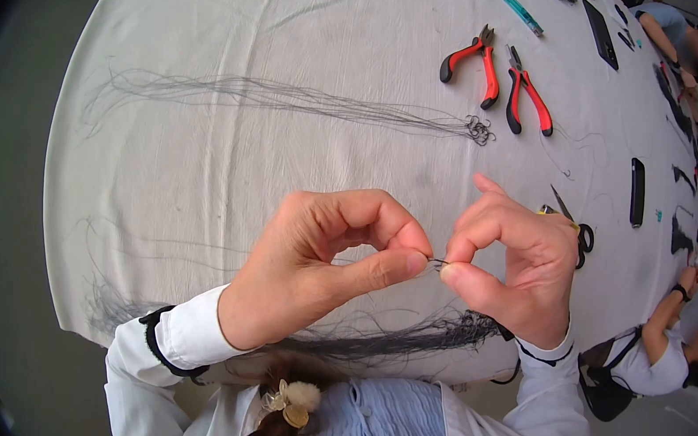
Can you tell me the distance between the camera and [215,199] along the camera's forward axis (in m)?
0.231

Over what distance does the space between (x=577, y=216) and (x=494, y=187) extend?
0.235 m

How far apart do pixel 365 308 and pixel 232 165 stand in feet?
0.610

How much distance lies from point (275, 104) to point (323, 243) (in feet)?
0.537

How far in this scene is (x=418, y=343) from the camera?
26.1cm

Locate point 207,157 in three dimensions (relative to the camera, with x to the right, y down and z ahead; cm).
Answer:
(-13.4, -5.7, 22.6)

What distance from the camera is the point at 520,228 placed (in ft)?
0.366

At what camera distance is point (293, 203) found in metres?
0.129

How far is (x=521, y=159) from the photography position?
265mm

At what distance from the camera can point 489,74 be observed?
24.0 centimetres

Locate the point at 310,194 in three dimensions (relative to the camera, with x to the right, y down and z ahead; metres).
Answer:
(-0.019, -0.011, 0.130)

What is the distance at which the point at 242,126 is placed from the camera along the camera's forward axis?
22.8 centimetres

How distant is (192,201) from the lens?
0.228 m

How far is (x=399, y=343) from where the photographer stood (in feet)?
0.856

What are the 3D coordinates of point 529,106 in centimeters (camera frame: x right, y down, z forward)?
(22.0, -14.1, 26.1)

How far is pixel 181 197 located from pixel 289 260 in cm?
17.5
